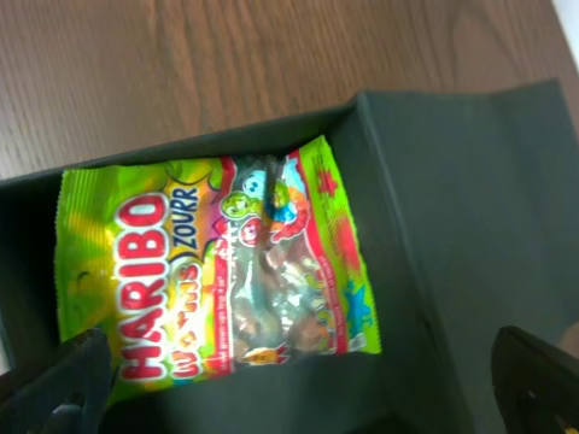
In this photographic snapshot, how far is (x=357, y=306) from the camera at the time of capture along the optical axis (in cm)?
25.5

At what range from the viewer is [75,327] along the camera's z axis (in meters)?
0.20

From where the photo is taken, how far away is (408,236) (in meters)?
0.20

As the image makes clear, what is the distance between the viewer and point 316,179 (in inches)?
9.68

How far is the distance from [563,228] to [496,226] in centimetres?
11.2

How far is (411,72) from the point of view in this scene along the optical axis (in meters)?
0.30

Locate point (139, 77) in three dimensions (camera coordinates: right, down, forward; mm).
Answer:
(-97, -90, 253)

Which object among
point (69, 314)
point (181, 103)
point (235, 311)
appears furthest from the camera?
point (181, 103)

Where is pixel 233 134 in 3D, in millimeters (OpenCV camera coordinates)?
(-28, -42, 197)

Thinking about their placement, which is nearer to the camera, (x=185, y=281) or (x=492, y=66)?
(x=185, y=281)

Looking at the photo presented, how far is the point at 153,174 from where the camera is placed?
208 millimetres

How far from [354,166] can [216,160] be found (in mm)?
79

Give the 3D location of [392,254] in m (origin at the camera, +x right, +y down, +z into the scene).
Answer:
(0.056, 0.021, 0.211)

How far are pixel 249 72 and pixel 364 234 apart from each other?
13.8 centimetres

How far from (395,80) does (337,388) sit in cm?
23.0

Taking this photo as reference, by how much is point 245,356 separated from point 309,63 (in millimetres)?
205

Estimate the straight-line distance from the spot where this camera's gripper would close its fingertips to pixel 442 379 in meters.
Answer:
0.14

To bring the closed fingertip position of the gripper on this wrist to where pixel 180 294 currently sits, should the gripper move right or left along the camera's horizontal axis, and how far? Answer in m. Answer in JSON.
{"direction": "left", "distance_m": 0.063}

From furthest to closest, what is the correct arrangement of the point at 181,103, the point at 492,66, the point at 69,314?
the point at 492,66 → the point at 181,103 → the point at 69,314

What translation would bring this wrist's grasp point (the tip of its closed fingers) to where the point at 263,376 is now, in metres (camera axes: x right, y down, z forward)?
(-0.018, 0.068, 0.157)

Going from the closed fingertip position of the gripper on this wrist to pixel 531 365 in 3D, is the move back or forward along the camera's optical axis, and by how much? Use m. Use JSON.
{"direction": "back", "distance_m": 0.017}

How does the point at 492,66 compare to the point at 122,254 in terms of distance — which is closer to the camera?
the point at 122,254

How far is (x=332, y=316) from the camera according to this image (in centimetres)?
24.4

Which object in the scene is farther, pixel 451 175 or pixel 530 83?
pixel 530 83

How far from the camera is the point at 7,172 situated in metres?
0.23

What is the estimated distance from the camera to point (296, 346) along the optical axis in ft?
0.78

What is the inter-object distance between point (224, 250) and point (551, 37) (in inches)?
13.79
